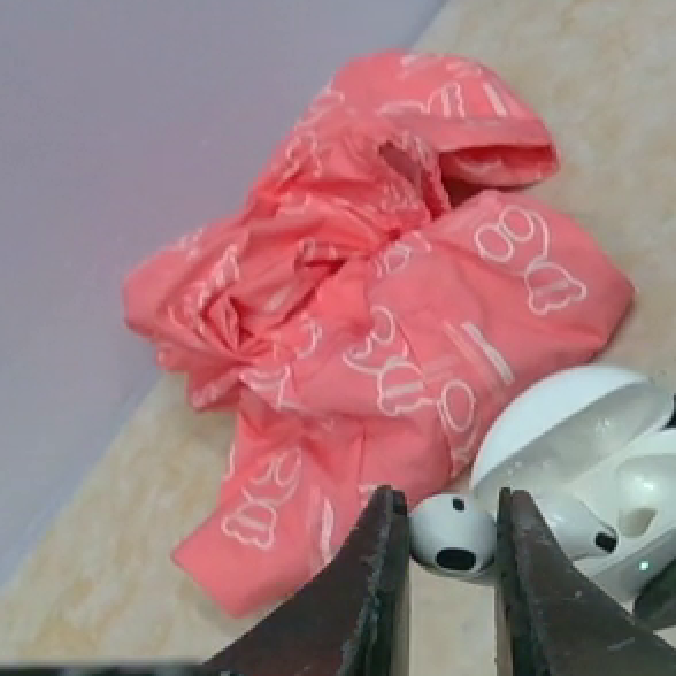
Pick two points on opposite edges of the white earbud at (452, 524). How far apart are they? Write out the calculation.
Actual size ≈ 1.3 cm
Opposite edges: (452, 495), (452, 575)
Size in the image = 575 - 495 = 80 px
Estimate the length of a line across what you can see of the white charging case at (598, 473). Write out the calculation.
Actual size ≈ 4.4 cm
Opposite edges: (526, 392), (672, 557)
Size in the image = sqrt((672 - 526)^2 + (557 - 392)^2) = 220 px
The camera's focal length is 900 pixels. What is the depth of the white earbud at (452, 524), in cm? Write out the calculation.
Depth = focal length * actual size / size in the image = 900 * 1.3 / 80 = 14.6 cm
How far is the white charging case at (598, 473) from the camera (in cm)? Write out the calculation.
Depth = focal length * actual size / size in the image = 900 * 4.4 / 220 = 18.0 cm
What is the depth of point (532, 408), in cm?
18.2
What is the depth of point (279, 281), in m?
0.523
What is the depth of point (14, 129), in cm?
58.9
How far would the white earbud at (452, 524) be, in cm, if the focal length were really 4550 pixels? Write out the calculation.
Depth = focal length * actual size / size in the image = 4550 * 1.3 / 80 = 73.9 cm
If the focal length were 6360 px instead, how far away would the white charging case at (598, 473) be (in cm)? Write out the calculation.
Depth = focal length * actual size / size in the image = 6360 * 4.4 / 220 = 127.2 cm
